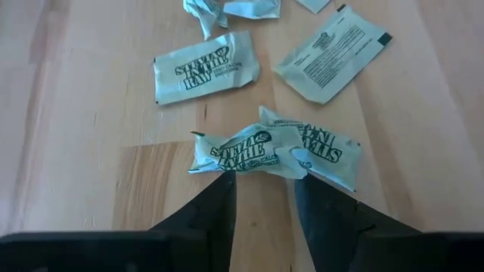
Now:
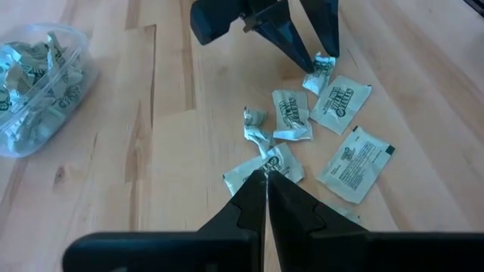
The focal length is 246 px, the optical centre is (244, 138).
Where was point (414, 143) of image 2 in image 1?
[421, 32]
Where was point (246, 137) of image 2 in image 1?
[185, 7]
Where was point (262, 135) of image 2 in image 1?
[205, 5]
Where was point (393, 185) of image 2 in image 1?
[377, 85]
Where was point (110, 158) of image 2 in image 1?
[12, 33]
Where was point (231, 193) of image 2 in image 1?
[155, 82]
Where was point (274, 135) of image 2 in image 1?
[226, 9]
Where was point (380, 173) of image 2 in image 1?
[363, 68]
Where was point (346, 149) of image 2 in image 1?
[323, 35]
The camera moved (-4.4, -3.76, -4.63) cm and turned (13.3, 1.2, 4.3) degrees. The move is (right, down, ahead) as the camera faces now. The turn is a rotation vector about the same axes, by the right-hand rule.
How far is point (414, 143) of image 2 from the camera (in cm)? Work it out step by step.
In image 1: (421, 32)
Lens distortion: small
Corrected for the turn = (421, 32) rotated by (-13.3, -1.2, -4.3) degrees = (395, 84)
Parallax in y = 84 - 143 = -59 px
Pixels from centre = 84 - 138 = -54 px
Depth = (focal length * move down - pixels from centre * move ahead) / parallax = (246 * (-3.76) - (-54) * (-4.63)) / (-59) = (-924.96 - 250.02) / (-59) = -1174.98 / (-59) = 19.9 cm
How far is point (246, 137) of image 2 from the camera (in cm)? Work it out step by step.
In image 1: (185, 7)
Lens distortion: small
Corrected for the turn = (185, 7) rotated by (-13.3, -1.2, -4.3) degrees = (178, 77)
Parallax in x = 178 - 246 = -68 px
Pixels from centre = 178 - 244 = -66 px
Depth = (focal length * move right - pixels from centre * move ahead) / parallax = (246 * (-4.4) - (-66) * (-4.63)) / (-68) = (-1082.4 - 305.58) / (-68) = -1387.98 / (-68) = 20.4 cm
